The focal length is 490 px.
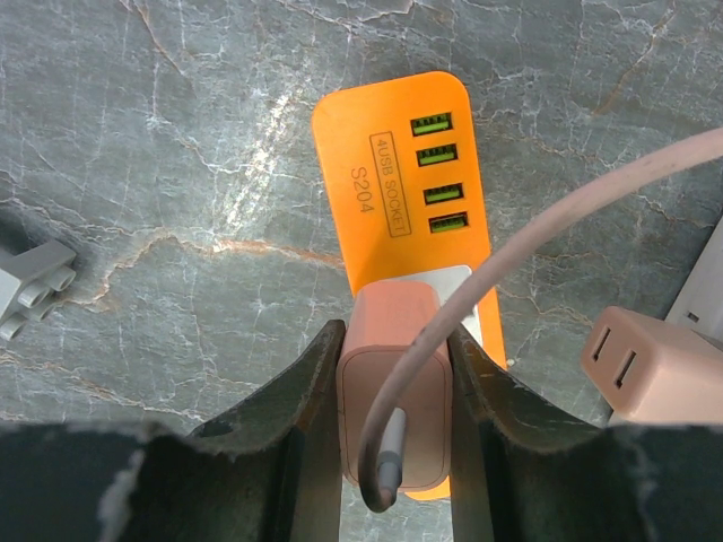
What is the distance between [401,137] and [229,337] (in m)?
0.112

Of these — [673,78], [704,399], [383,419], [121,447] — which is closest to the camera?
[121,447]

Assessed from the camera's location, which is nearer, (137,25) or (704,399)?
(704,399)

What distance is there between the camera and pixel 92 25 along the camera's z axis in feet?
0.561

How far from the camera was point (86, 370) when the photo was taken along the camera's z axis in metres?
0.215

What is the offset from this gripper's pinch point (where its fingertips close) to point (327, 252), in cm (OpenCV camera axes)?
(-2.4, -2.6, 4.5)

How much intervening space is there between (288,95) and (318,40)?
2.1 centimetres

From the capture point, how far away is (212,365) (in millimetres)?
212

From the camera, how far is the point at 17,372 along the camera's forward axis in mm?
217

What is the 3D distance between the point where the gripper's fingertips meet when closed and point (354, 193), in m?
0.046

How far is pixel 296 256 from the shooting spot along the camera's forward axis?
7.66 inches

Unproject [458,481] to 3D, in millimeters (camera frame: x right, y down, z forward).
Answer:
(20, 44, 101)

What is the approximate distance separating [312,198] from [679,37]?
0.473 feet

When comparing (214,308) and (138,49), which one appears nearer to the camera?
(138,49)

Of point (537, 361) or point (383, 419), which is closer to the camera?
point (383, 419)

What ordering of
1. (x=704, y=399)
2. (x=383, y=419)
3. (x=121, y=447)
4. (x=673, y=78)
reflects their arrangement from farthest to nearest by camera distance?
(x=673, y=78)
(x=704, y=399)
(x=383, y=419)
(x=121, y=447)

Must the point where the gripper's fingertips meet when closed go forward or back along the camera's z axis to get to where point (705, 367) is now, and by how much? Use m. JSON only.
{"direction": "back", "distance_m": 0.021}

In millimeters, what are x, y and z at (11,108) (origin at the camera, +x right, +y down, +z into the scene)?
(-122, -57, 181)

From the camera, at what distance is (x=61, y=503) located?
33 millimetres

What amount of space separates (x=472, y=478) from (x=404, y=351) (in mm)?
37

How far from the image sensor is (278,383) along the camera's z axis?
0.323 ft

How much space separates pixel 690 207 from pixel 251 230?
0.173 metres

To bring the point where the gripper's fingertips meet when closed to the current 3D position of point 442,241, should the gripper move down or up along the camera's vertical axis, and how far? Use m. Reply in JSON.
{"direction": "up", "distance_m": 0.029}

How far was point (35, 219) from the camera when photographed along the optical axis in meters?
0.194

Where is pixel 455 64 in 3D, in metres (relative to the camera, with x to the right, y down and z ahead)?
(0.033, -0.073, 0.169)

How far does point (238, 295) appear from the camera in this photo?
0.660 feet

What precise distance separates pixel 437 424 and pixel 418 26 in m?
0.131
